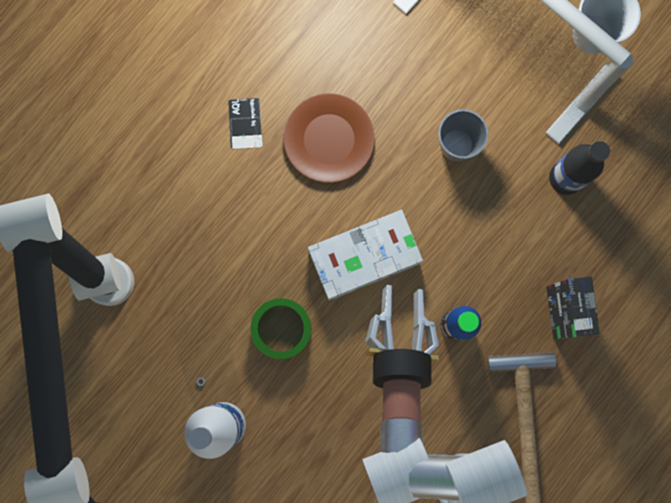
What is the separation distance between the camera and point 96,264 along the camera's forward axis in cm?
158.4

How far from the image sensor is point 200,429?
57.53 inches

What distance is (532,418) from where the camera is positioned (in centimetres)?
173.8

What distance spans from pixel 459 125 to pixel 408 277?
0.271m

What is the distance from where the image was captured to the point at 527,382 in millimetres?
1743

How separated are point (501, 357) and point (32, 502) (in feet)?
2.588

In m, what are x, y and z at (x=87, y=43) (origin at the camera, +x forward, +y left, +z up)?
(1.827, 0.430, 0.362)

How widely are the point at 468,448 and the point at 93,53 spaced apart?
93.2cm

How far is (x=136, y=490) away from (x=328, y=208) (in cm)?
57.1

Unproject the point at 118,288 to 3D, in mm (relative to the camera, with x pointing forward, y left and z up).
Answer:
(1659, 342, -59)

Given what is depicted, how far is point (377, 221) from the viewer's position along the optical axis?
1734 millimetres

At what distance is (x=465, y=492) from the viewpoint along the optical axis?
4.329ft

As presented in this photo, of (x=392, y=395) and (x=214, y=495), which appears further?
(x=214, y=495)

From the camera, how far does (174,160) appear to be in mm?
1806

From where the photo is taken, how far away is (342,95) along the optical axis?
181.7 cm

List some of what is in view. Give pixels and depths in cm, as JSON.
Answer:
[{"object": "bottle", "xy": [460, 324], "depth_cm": 160.7}, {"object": "box", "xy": [365, 255], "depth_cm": 172.8}]

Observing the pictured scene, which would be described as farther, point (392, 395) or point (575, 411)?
point (575, 411)

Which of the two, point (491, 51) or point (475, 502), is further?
point (491, 51)
